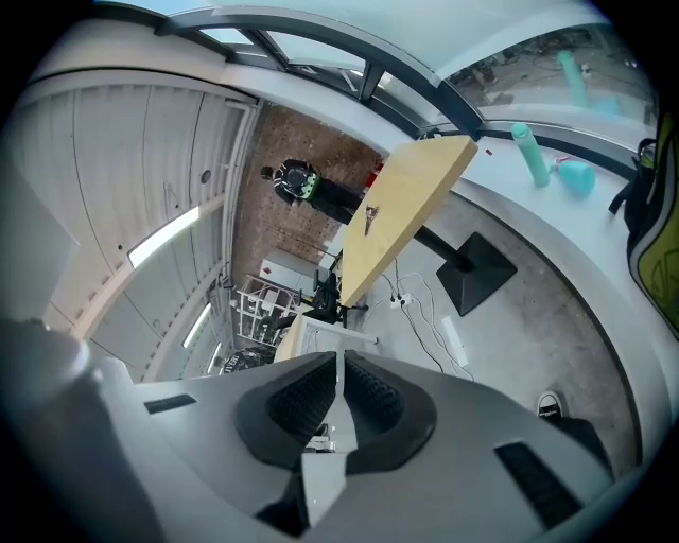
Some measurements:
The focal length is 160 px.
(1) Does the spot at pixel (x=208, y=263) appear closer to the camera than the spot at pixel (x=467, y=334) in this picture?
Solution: No
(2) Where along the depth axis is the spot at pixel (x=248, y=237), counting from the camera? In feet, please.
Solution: Around 11.5ft
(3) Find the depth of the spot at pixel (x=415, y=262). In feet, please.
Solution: Around 4.5ft
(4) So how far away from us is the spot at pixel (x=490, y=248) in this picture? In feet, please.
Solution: Around 2.5ft
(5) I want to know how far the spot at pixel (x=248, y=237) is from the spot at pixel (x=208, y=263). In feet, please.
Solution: Around 4.5ft
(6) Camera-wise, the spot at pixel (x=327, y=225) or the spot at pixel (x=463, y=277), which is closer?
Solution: The spot at pixel (x=463, y=277)
